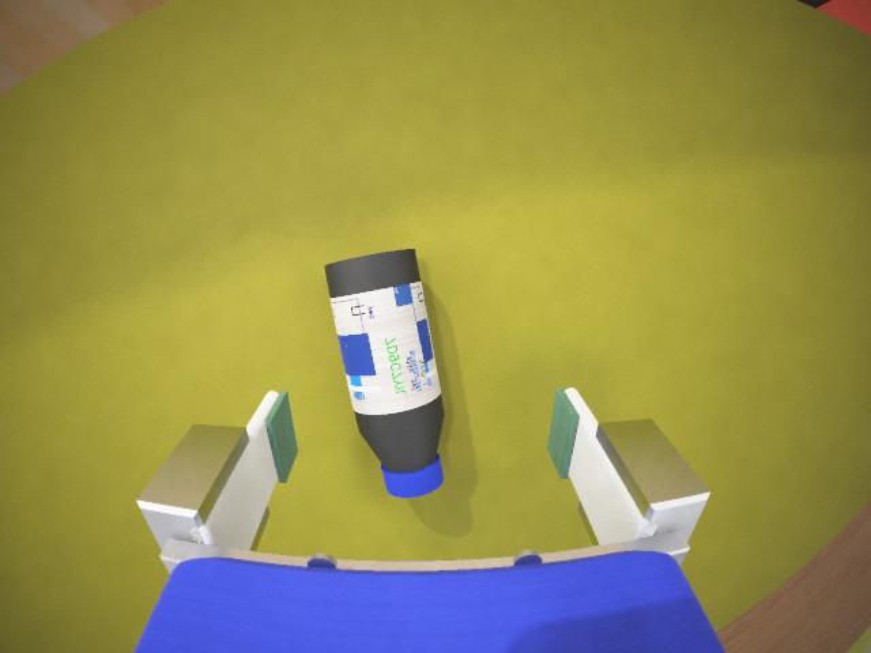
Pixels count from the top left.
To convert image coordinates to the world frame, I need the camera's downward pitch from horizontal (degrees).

80°.

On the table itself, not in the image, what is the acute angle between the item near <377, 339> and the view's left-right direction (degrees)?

80°.

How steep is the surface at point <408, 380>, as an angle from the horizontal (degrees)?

19°.

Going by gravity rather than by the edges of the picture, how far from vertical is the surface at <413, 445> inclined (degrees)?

68°.

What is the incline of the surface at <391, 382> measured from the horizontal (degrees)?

3°.

